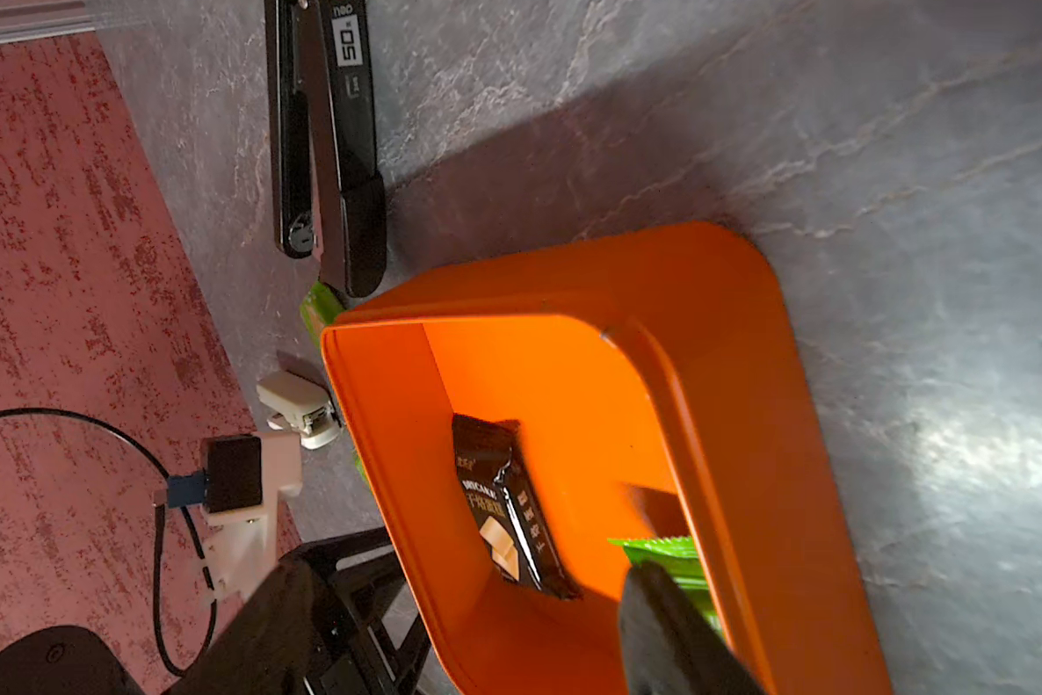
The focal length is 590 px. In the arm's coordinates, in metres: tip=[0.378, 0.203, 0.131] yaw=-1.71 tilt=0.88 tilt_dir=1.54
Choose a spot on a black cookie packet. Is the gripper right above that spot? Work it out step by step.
Black cookie packet: at (494, 480)
Where the gripper would land: (698, 400)
Error right in the picture ~ -0.093 m
Error up in the picture ~ -0.130 m
Picture right, in the arm's axes = (cos(yaw), sin(yaw)) = (cos(-1.71), sin(-1.71)) = (-0.139, -0.990)
Picture up, in the arm's axes = (-sin(yaw), cos(yaw)) = (0.990, -0.139)
Move = error right * picture right + error up * picture up = -0.093 * (-0.139, -0.990) + (-0.130) * (0.990, -0.139) = (-0.116, 0.110) m
New position = tip + move = (0.378, 0.203) + (-0.116, 0.110) = (0.262, 0.313) m
Length of the move = sqrt((-0.116)**2 + 0.110**2) = 0.160 m
Lined up (within 0.02 m)? 0.160 >= 0.02, so no
